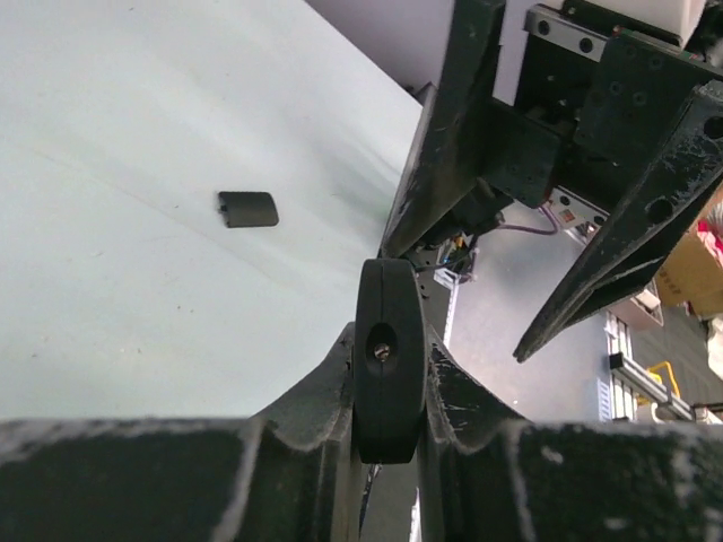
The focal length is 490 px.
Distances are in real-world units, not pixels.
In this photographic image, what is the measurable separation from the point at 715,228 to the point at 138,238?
357.0 centimetres

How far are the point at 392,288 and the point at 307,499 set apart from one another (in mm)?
62

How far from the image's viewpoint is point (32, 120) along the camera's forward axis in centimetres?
42.0

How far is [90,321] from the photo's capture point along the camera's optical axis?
0.386 m

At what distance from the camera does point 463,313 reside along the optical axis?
646 millimetres

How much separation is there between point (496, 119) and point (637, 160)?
69 mm

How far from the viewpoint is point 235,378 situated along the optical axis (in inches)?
17.08

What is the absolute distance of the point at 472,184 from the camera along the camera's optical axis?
0.259m

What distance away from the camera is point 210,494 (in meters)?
0.033

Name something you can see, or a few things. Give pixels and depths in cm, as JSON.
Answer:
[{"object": "remote", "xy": [388, 323], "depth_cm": 9.5}]

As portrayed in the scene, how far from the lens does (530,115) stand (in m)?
0.222

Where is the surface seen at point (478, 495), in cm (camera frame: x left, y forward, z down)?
(-0.8, 3.2, 1.5)

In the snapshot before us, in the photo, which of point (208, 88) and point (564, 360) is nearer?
point (208, 88)

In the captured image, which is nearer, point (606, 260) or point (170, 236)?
point (606, 260)

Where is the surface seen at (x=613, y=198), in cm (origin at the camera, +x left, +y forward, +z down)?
(-12.2, 22.5, -3.5)

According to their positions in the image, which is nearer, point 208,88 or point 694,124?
point 694,124

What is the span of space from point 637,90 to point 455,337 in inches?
18.40

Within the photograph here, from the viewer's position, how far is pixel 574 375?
0.747 metres
